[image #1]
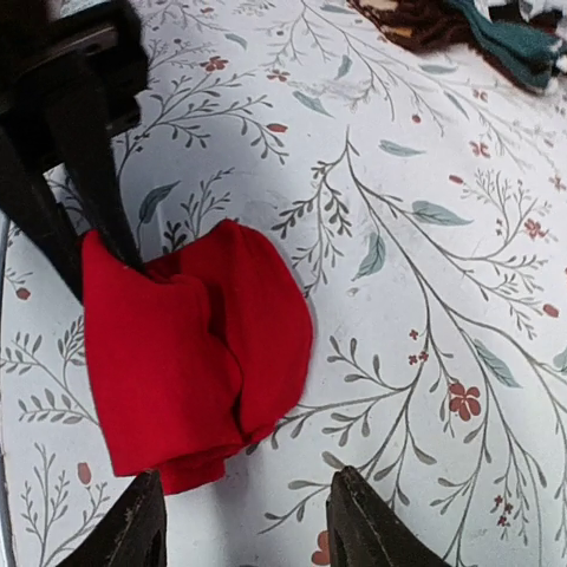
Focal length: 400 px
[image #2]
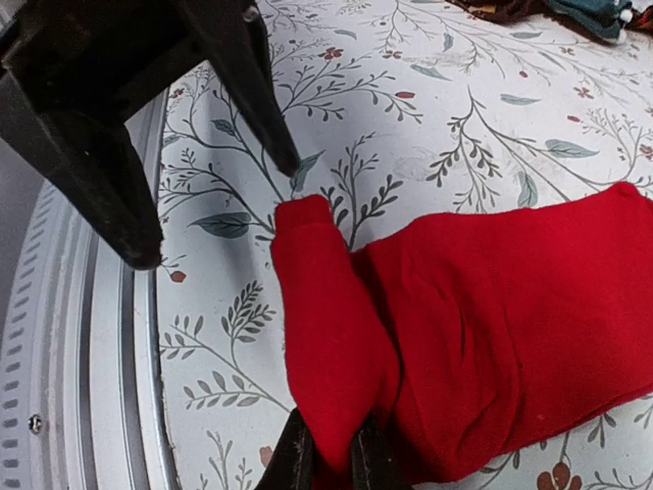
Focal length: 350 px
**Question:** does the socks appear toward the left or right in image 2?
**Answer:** right

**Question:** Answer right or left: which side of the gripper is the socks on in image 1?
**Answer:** left

